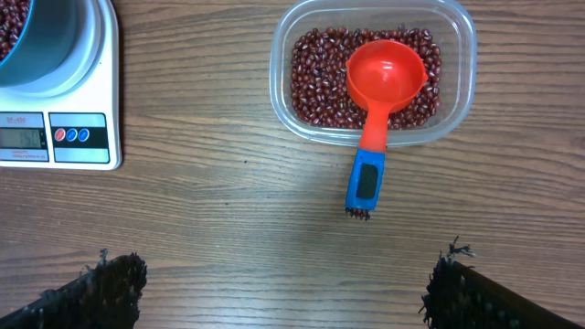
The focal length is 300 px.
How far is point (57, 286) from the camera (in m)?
0.352
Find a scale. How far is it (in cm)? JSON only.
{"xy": [59, 129], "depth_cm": 32.1}
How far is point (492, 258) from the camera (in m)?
0.298
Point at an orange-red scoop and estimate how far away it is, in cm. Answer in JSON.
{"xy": [387, 76], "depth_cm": 27.0}
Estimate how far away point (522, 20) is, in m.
0.286
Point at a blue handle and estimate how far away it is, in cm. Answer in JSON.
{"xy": [364, 184], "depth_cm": 22.1}
